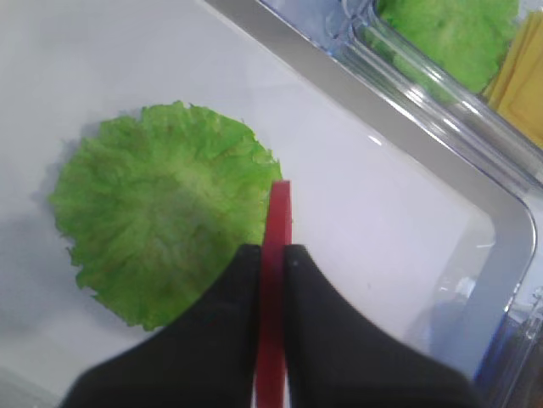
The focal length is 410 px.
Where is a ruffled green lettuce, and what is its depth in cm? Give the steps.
Location: (157, 199)
Edge pixels: (77, 275), (245, 125)
Span in the image = √((245 - 77)² + (275 - 125)²) = 225 px
Physical span ≈ 11.3 cm
Distance = focal length · physical span / span in the image = 410 · 11.3 / 225 = 20.6 cm
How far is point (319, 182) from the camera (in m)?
0.263
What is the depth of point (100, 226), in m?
0.209
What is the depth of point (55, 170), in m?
0.225
